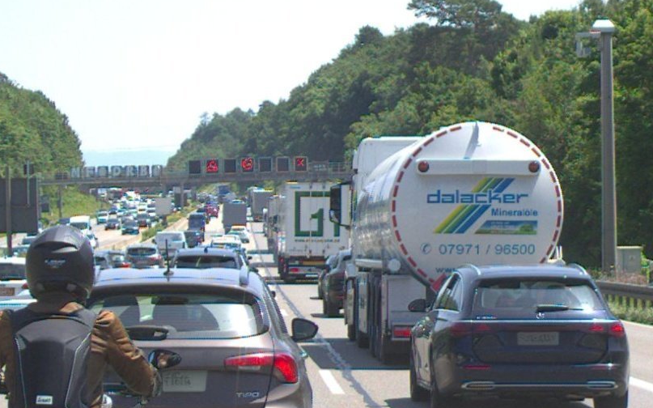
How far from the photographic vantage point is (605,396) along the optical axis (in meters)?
26.4

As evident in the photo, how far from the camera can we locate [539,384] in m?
25.4

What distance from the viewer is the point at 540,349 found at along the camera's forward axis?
25.5m

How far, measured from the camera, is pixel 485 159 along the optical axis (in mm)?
37648

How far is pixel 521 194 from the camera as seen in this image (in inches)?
1482

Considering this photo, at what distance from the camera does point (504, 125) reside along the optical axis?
37.9 m

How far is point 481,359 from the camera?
25460mm

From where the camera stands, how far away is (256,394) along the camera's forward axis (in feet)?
52.5

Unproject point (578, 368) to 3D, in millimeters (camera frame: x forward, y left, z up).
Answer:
(25486, -2311, -1501)

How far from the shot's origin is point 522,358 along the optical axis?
25467 millimetres
